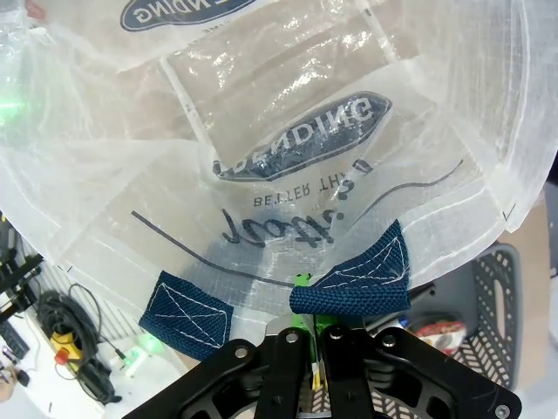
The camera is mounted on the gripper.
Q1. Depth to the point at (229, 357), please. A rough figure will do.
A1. Roughly 4 in.

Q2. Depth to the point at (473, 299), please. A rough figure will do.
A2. Roughly 14 in.

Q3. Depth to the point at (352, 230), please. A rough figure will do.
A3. Roughly 6 in.

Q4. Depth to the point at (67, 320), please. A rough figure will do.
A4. Roughly 27 in.

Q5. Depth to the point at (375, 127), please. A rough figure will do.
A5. Roughly 8 in.

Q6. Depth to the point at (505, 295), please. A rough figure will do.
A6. Roughly 14 in.

